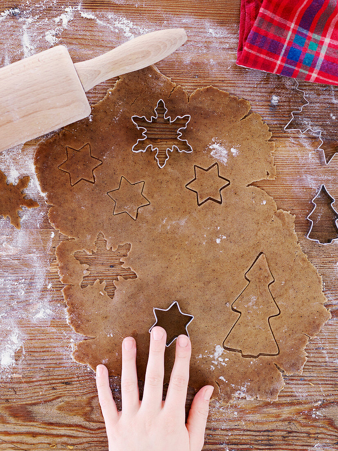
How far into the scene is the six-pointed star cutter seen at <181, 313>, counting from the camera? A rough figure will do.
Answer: 36 cm.
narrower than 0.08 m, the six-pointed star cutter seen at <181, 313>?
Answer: Yep.
